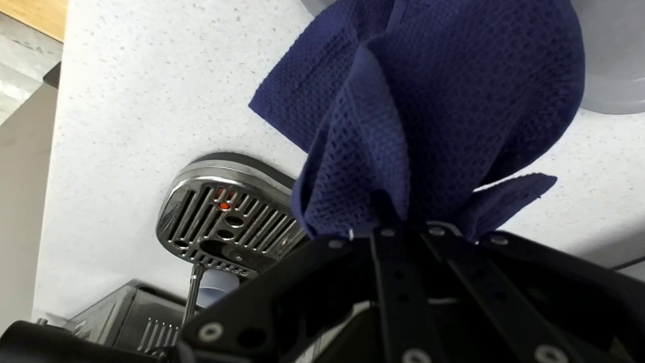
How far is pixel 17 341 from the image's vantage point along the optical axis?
26.3cm

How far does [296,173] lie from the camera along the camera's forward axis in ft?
1.286

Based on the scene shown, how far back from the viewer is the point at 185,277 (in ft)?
1.981

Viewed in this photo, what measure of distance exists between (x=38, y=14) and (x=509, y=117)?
5.019 feet

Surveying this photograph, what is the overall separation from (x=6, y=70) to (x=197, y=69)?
1.530 meters

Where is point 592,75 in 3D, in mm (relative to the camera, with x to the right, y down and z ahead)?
(197, -77, 273)

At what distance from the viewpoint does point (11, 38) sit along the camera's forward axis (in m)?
1.271

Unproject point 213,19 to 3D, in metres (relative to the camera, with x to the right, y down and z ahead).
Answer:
(-0.080, -0.119, 0.274)

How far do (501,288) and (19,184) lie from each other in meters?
1.320

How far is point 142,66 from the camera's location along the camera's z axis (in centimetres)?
31.1

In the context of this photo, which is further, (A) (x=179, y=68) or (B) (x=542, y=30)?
(A) (x=179, y=68)

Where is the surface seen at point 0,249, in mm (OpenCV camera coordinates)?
(-819, 172, 959)

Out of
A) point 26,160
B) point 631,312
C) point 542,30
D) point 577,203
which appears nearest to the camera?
point 631,312

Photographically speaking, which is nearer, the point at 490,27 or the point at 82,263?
the point at 490,27

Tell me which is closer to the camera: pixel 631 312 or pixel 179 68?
pixel 631 312

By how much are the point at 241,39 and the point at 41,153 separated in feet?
3.798

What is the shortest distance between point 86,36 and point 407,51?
0.267 meters

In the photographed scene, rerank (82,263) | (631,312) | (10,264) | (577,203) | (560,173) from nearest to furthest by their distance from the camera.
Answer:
(631,312) → (560,173) → (577,203) → (82,263) → (10,264)

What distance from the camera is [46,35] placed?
1252mm

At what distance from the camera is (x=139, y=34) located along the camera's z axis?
0.947ft

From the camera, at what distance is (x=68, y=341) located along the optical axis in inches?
11.07

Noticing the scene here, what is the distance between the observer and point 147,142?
37.8cm

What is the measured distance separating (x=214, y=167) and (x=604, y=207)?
1.290 feet
